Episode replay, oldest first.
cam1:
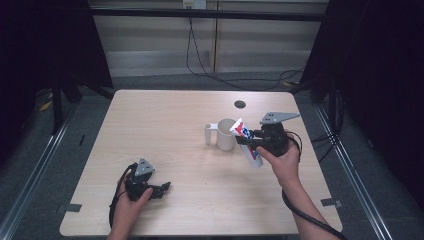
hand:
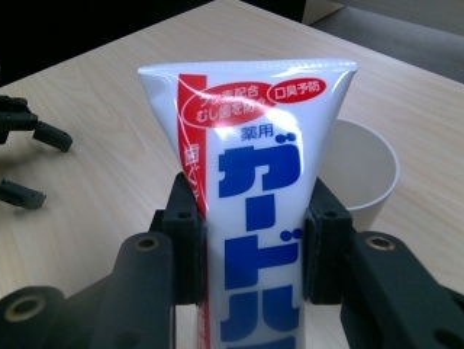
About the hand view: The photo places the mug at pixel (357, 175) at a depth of 22.5 centimetres.
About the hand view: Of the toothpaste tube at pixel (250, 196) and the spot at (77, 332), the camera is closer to the spot at (77, 332).
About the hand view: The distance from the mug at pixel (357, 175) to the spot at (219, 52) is 33.5 centimetres.
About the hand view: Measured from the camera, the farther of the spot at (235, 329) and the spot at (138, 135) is the spot at (138, 135).
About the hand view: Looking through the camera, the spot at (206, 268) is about 8.3 centimetres away.
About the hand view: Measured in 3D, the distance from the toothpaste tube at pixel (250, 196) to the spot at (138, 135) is 31.2 centimetres.
